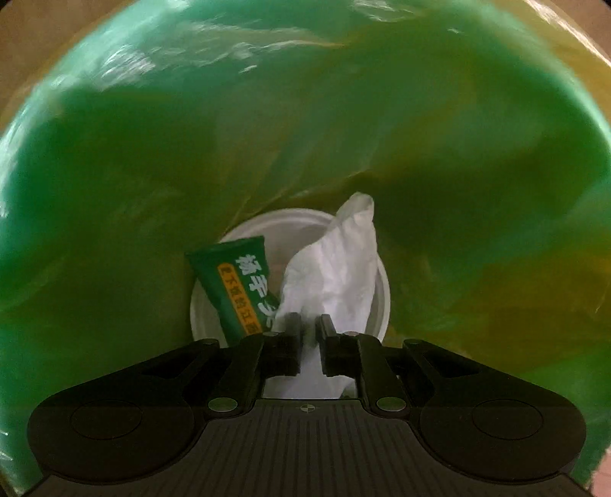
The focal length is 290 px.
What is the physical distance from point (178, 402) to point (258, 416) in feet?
0.066

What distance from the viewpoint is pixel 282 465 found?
42 millimetres

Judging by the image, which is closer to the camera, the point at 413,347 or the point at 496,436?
the point at 496,436

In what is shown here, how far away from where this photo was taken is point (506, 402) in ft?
0.166

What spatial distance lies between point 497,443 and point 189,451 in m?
0.062

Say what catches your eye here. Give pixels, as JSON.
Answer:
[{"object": "white paper plate", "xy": [290, 229]}, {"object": "crumpled white tissue", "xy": [336, 268]}, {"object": "green plastic bag", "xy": [153, 172]}]

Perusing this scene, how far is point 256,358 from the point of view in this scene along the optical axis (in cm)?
8.5

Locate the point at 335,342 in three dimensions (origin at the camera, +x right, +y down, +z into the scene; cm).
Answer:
(1.1, 3.5, 10.6)

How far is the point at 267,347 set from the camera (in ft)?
0.320

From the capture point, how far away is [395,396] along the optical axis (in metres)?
0.063

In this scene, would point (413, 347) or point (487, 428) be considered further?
point (413, 347)

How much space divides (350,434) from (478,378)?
4.1 cm

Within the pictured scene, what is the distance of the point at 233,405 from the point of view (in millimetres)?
60

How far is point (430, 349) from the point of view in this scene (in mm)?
85

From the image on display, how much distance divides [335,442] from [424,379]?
3.5 centimetres

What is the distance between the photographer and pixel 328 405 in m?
0.061

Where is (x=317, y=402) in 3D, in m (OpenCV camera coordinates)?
(0.003, 0.037, 0.063)

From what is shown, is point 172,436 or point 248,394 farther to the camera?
point 248,394
